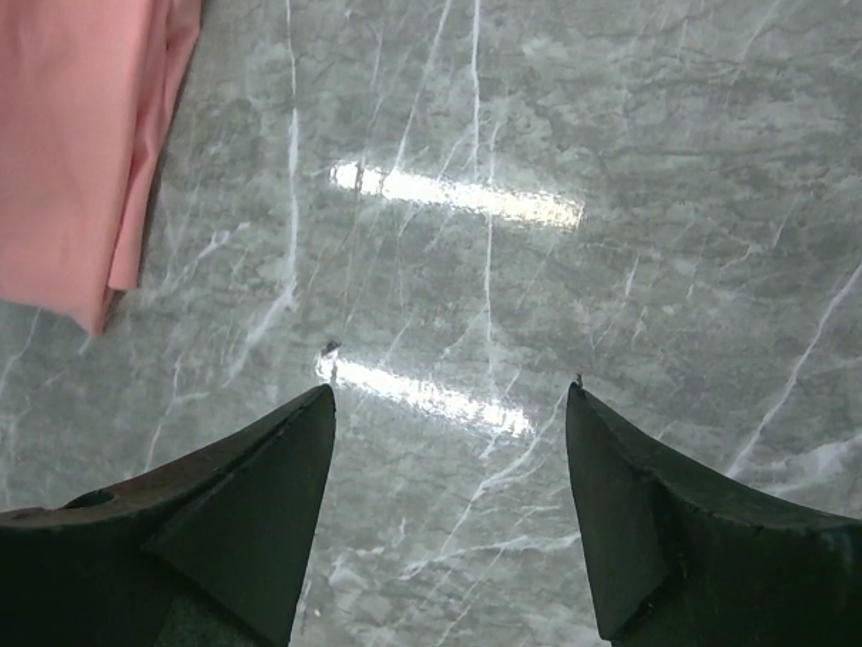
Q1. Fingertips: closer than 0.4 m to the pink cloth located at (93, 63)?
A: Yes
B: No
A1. A

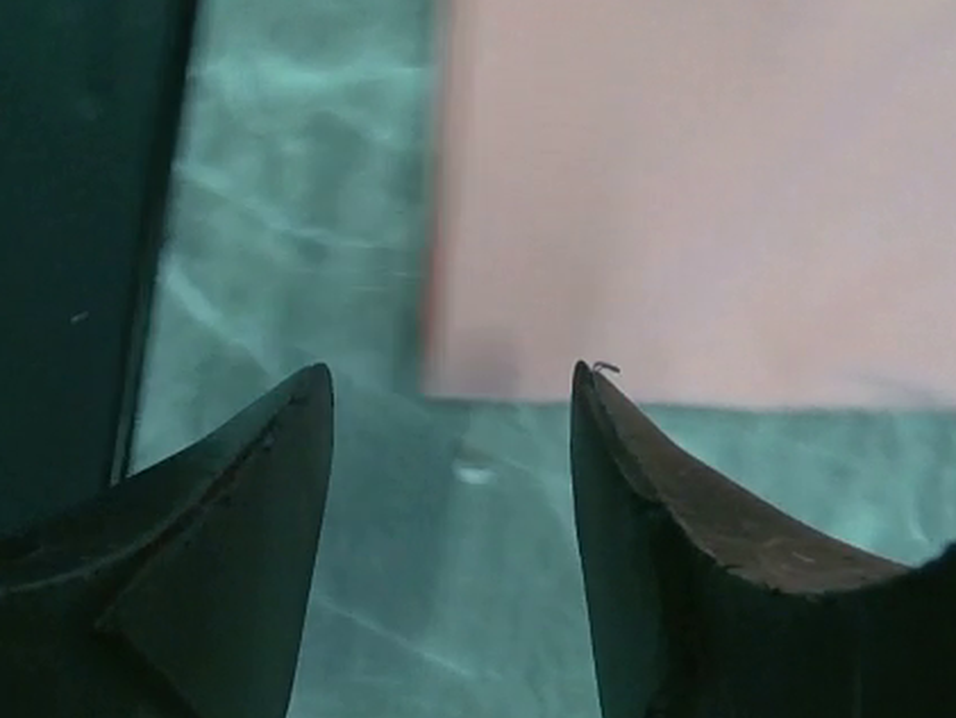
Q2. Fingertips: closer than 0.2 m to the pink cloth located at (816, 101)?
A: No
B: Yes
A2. B

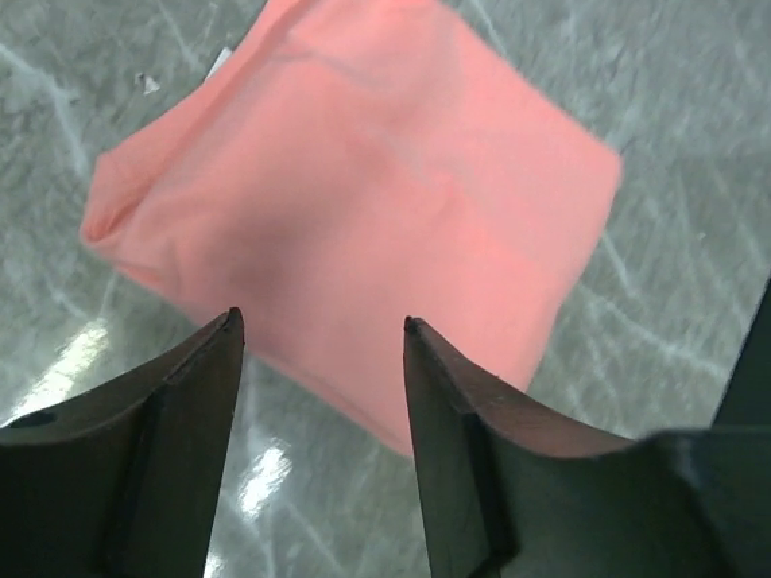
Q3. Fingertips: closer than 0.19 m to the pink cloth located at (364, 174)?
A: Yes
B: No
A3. A

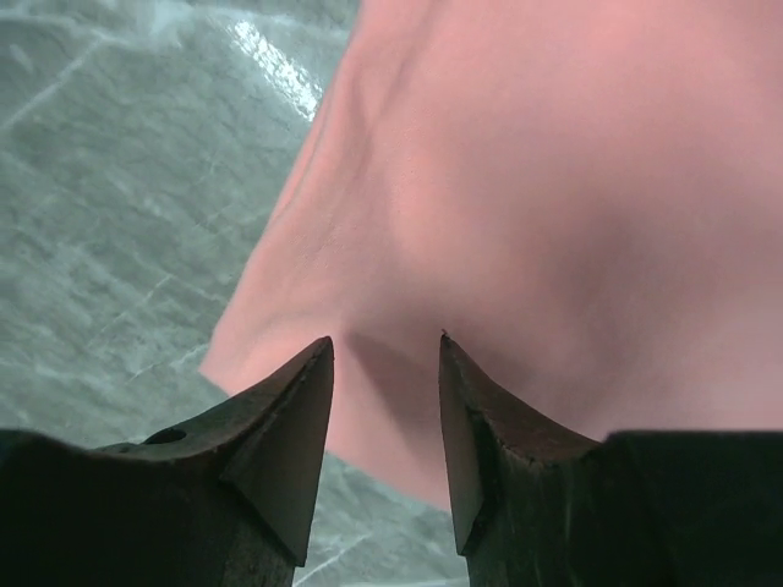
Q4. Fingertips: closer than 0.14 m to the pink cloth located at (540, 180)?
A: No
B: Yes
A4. B

